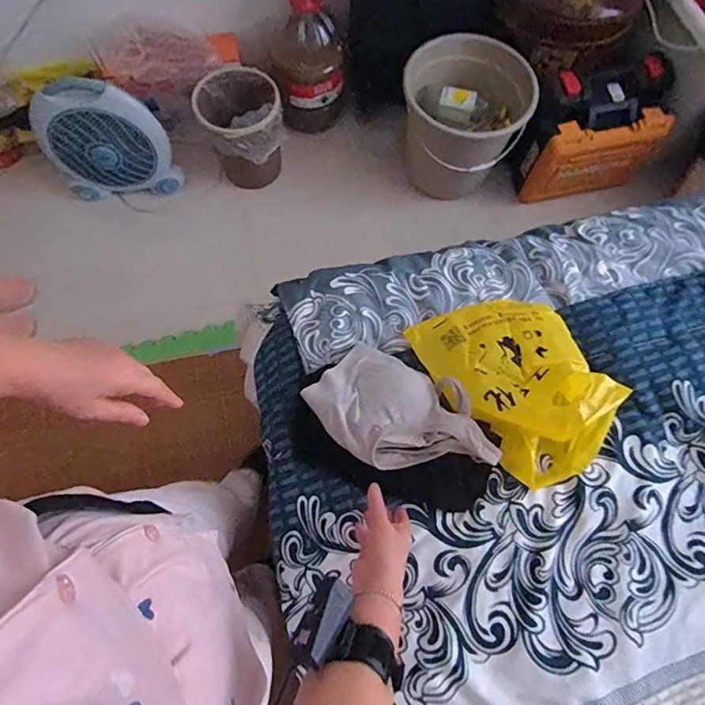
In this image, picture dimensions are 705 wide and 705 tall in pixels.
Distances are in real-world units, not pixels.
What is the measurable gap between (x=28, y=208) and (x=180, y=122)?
0.656m

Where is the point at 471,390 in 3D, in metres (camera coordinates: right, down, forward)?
(0.169, 0.053, 0.651)

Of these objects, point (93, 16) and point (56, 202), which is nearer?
point (93, 16)

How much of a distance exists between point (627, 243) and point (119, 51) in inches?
59.56

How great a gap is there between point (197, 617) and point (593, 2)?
1649 millimetres

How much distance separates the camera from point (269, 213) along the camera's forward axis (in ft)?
5.626

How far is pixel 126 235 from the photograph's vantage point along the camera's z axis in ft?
5.693

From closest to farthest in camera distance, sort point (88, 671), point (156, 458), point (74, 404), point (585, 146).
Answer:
point (88, 671) → point (74, 404) → point (156, 458) → point (585, 146)

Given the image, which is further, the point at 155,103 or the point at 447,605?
the point at 155,103

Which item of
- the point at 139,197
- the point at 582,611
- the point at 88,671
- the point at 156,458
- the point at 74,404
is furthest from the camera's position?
the point at 139,197

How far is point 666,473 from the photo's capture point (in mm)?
677

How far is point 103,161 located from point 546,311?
1.372 meters

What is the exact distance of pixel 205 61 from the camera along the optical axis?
56.84 inches

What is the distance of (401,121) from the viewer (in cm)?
153.2

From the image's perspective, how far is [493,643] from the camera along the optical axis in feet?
1.988

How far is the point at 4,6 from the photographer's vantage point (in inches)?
52.38

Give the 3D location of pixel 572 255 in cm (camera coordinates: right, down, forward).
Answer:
(39.7, -17.5, 82.8)

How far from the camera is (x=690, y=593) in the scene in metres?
0.633

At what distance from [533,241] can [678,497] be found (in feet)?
1.532

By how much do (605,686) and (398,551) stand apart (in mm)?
367

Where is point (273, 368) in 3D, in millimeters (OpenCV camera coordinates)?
(-137, 28, 790)

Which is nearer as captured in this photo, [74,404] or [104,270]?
[74,404]

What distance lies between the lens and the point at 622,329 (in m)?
0.745
